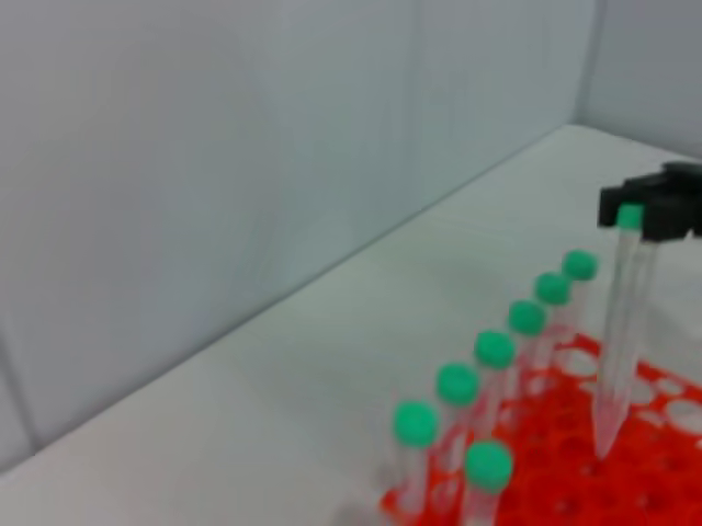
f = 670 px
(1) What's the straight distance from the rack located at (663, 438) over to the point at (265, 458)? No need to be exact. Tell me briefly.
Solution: About 24 centimetres apart.
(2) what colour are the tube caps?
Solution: The caps are green.
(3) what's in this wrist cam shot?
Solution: A black gripper holds a clear capped tube with a pointed tip over a rack on a white surface, with more capped tubes standing in the rack.
